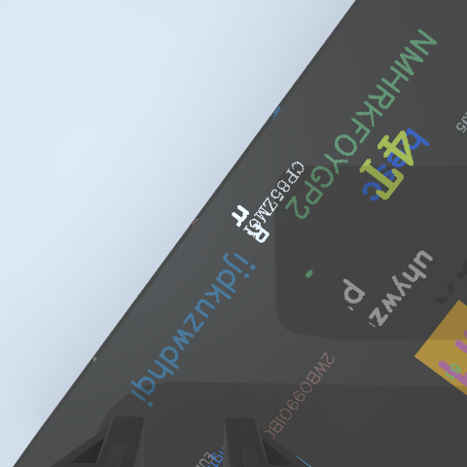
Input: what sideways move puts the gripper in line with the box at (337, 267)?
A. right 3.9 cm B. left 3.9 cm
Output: A
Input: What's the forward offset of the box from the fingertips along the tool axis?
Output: 2.8 cm
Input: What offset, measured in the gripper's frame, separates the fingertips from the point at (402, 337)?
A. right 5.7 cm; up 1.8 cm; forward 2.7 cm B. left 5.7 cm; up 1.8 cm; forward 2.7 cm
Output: A
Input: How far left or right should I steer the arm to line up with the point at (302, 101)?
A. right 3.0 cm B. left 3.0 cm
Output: A
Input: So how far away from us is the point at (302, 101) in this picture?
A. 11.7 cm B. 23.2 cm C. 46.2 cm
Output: A
